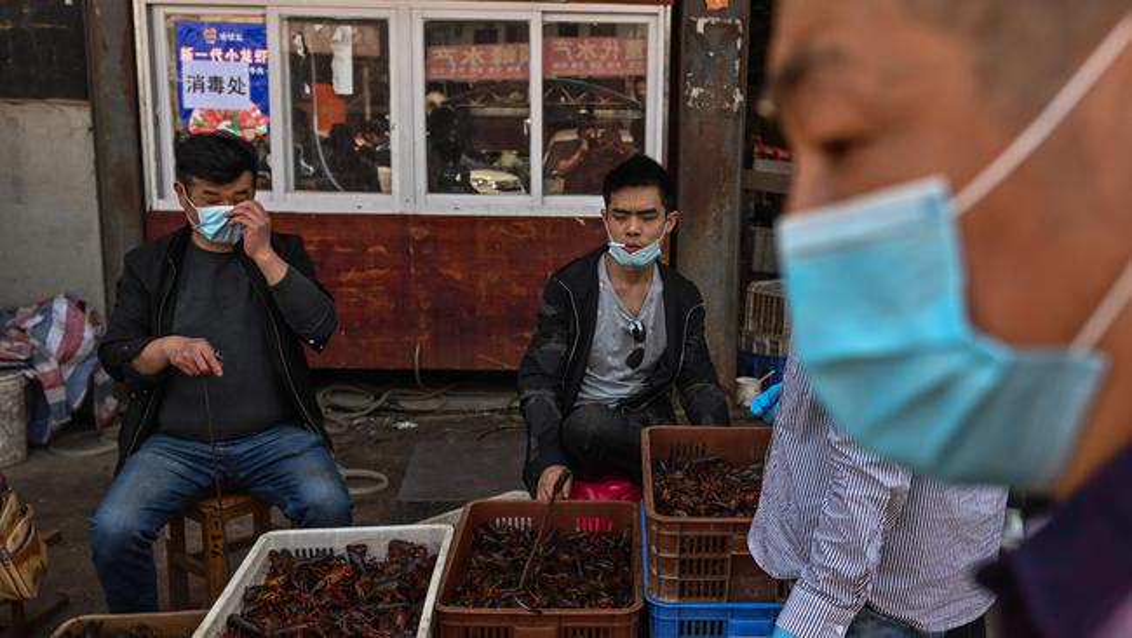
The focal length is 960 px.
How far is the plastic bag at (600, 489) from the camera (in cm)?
368.8
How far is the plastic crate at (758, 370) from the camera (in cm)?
652.7
